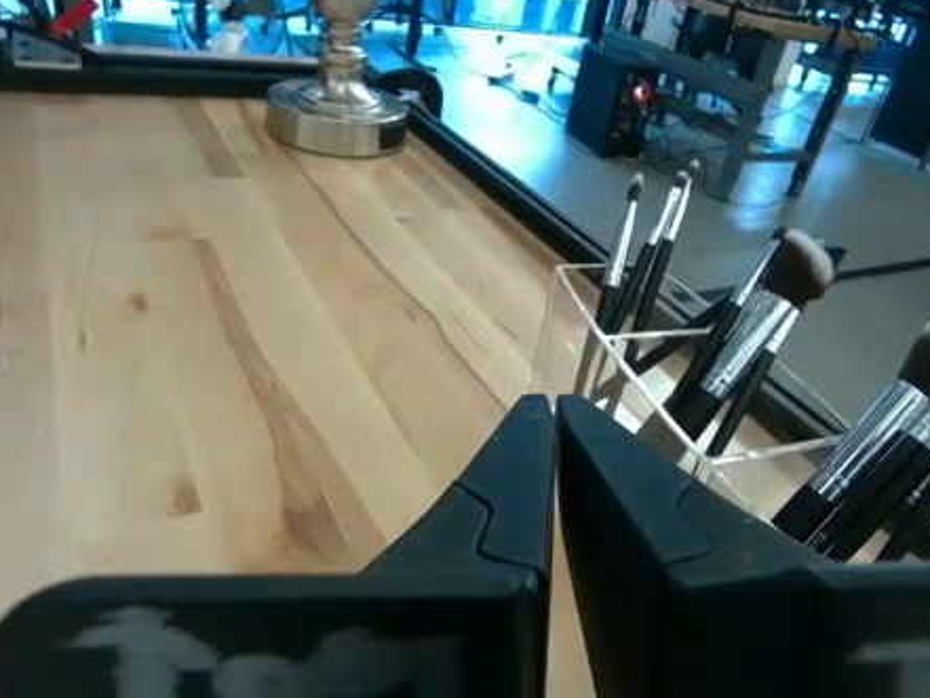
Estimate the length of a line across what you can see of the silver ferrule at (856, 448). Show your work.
Actual span ≈ 4.5 cm
Edge pixels: (816, 489), (916, 389)
Apparent span = √((916 - 816)² + (489 - 389)²) = 141 px
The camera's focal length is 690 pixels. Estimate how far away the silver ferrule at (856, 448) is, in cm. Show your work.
Depth = focal length · actual span / apparent span = 690 · 4.5 / 141 = 22.0 cm
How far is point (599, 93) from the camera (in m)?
3.537
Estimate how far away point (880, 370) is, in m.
2.166
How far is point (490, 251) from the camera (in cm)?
48.5
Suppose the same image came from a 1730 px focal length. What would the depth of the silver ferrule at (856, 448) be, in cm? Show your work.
Depth = focal length · actual span / apparent span = 1730 · 4.5 / 141 = 55.2 cm
